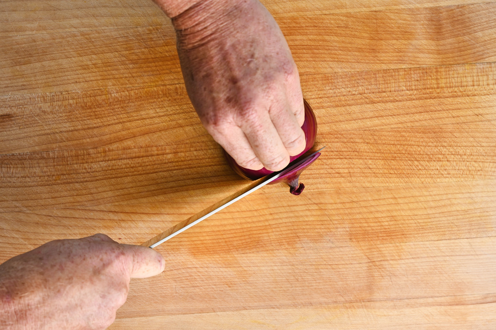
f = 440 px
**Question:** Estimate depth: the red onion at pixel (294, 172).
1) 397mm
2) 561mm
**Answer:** 1

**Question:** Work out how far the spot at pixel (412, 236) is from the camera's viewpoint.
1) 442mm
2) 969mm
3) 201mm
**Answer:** 1

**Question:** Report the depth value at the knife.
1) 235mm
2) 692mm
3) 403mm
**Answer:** 3

